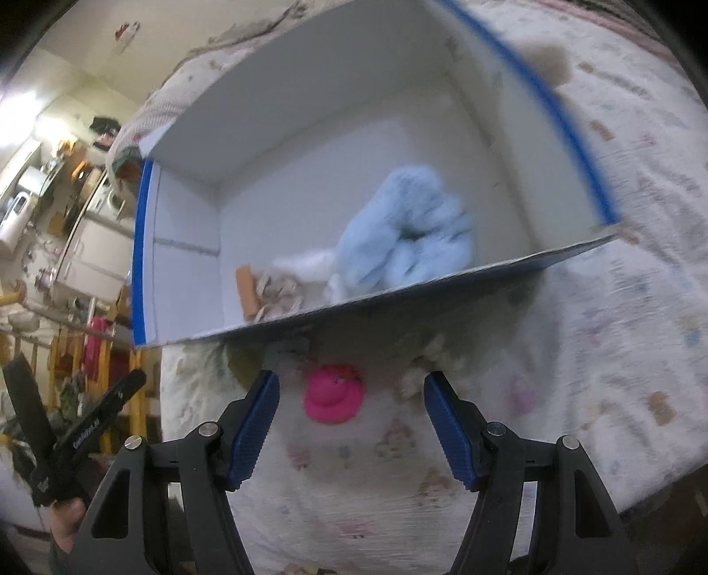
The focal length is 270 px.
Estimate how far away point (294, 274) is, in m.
0.228
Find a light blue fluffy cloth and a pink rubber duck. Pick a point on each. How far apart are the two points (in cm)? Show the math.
Light blue fluffy cloth: pixel (411, 234), depth ≈ 17.6 cm
Pink rubber duck: pixel (335, 388), depth ≈ 17.8 cm
Gap in the image plane ≈ 11.5 cm
Depth gap = 17.8 − 17.6 = 0.2 cm
Straight-line distance = √(gap in the image plane² + depth gap²) = √(11.5² + 0.2²) = 11.5 cm
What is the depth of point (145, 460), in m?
0.055
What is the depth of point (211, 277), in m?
0.297
